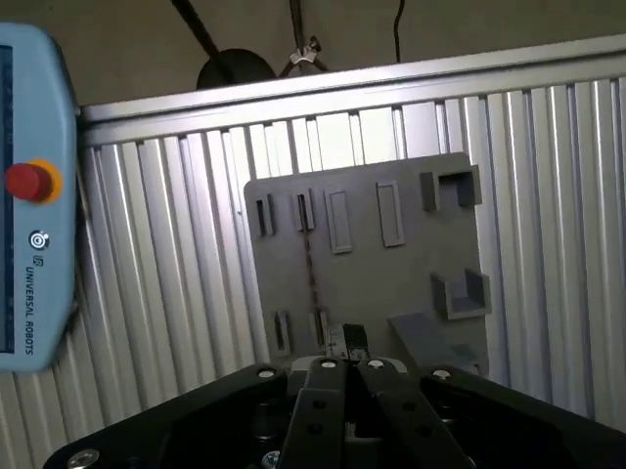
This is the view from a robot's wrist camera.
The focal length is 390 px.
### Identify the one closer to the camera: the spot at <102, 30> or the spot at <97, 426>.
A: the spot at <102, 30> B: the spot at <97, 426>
B

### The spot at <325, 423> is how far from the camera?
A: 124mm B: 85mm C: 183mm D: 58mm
B

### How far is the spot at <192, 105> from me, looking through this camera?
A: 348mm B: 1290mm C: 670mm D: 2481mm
A

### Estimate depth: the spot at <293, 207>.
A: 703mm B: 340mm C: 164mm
B

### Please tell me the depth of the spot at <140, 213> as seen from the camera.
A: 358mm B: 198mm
A

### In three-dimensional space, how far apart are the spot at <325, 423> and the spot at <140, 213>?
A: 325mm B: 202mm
A

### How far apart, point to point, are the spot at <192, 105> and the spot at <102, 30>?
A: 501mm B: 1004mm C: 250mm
B

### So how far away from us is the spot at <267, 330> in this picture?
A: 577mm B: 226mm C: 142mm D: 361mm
D

